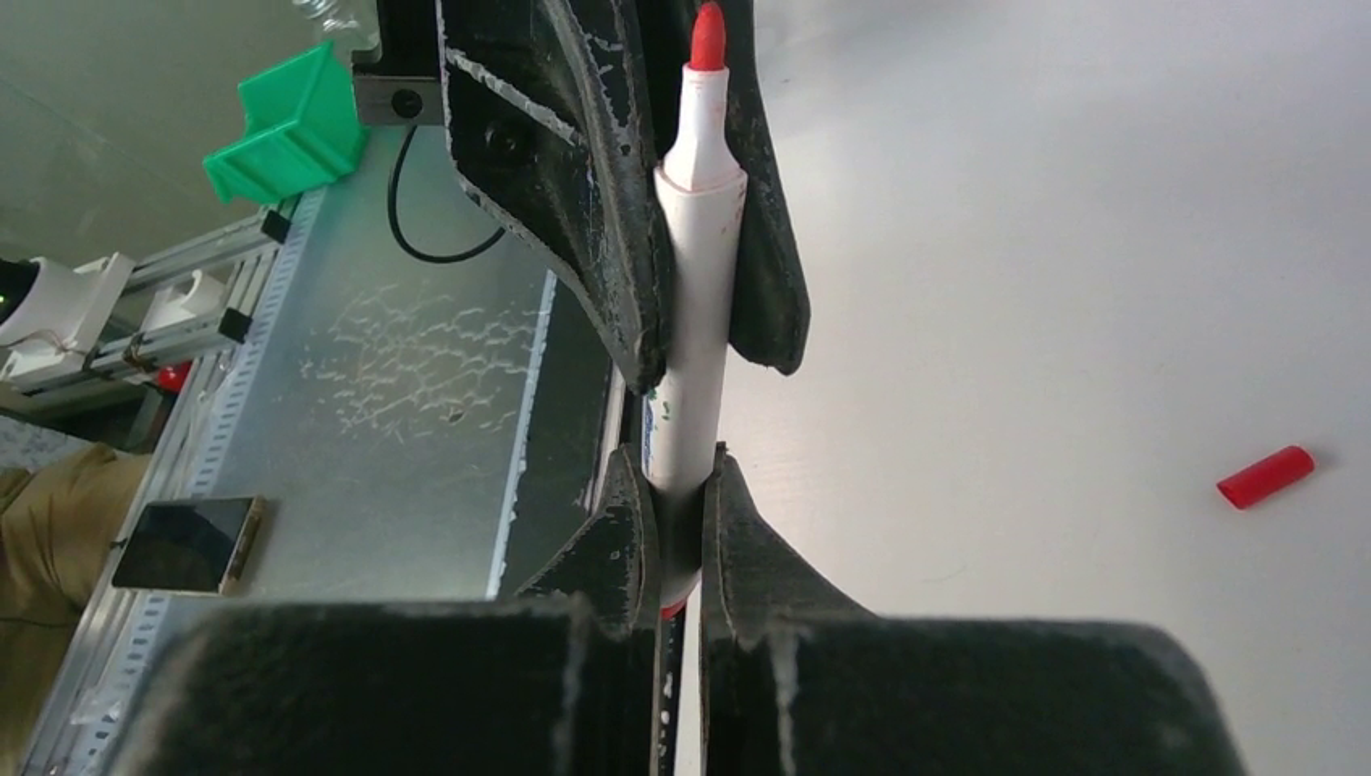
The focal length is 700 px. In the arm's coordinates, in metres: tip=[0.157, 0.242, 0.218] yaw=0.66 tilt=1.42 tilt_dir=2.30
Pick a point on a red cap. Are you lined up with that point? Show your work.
Red cap: pixel (1282, 468)
Spot straight below the gripper: (883, 630)
Gap right in the picture ≈ 0.165 m
Gap up in the picture ≈ 0.046 m
Picture right, in the arm's axes = (cos(yaw), sin(yaw)) = (cos(0.66), sin(0.66)) = (0.790, 0.613)
Picture up, in the arm's axes = (-sin(yaw), cos(yaw)) = (-0.613, 0.790)
Move = gap right × picture right + gap up × picture up = 0.165 × (0.790, 0.613) + 0.046 × (-0.613, 0.790) = (0.102, 0.137) m
New position = tip + move = (0.157, 0.242) + (0.102, 0.137) = (0.259, 0.379) m
Length of the move = √(0.102² + 0.137²) = 0.171 m
Lined up (within 0.02 m)? 0.171 ≥ 0.02, so no
